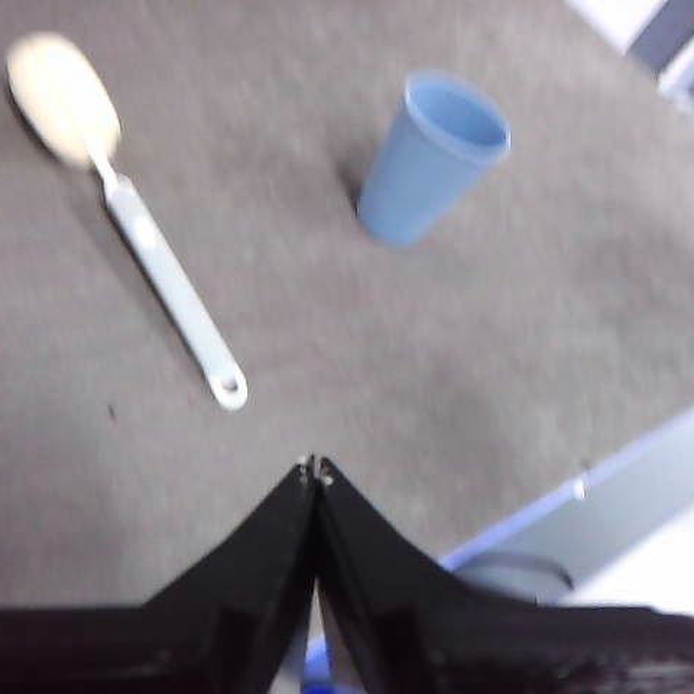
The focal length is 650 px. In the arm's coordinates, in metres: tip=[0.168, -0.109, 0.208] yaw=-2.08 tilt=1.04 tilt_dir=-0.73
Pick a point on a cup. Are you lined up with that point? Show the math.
Cup: pixel (437, 174)
Where the gripper would land, going straight down: (154, 672)
Gap right in the image ~ 0.135 m
Gap up in the image ~ 0.303 m
Image right, in the arm's axes = (cos(yaw), sin(yaw)) = (cos(-2.08), sin(-2.08)) = (-0.487, -0.873)
Image up, in the arm's axes = (-sin(yaw), cos(yaw)) = (0.873, -0.487)
Move = gap right * image right + gap up * image up = 0.135 * (-0.487, -0.873) + 0.303 * (0.873, -0.487) = (0.199, -0.265) m
Target = tip + move = (0.168, -0.109) + (0.199, -0.265) = (0.367, -0.374) m
Distance to move = sqrt(0.199**2 + (-0.265)**2) = 0.331 m
Lined up (within 0.02 m)? 0.331 >= 0.02, so no
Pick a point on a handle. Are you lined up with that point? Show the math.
Handle: pixel (224, 376)
Where the gripper would land, going straight down: (154, 672)
Gap right in the image ~ 0.016 m
Gap up in the image ~ 0.152 m
Image right, in the arm's axes = (cos(yaw), sin(yaw)) = (cos(-2.08), sin(-2.08)) = (-0.487, -0.873)
Image up, in the arm's axes = (-sin(yaw), cos(yaw)) = (0.873, -0.487)
Move = gap right * image right + gap up * image up = 0.016 * (-0.487, -0.873) + 0.152 * (0.873, -0.487) = (0.125, -0.088) m
Target = tip + move = (0.168, -0.109) + (0.125, -0.088) = (0.293, -0.197) m
Distance to move = sqrt(0.125**2 + (-0.088)**2) = 0.153 m
Lined up (within 0.02 m)? 0.153 >= 0.02, so no
